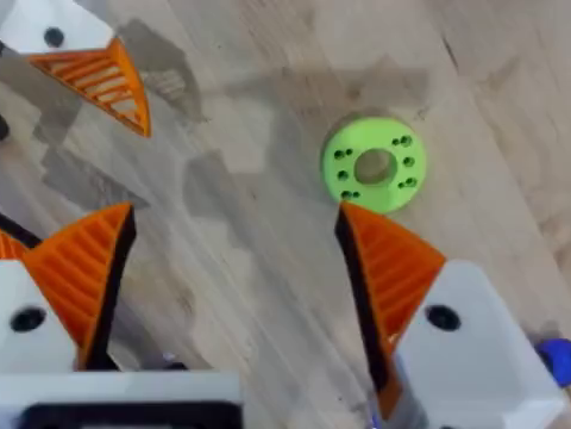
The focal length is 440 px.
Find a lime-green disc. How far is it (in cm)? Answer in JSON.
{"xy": [375, 166], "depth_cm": 40.1}
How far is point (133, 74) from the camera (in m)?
0.246
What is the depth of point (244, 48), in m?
0.384
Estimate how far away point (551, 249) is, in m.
0.412
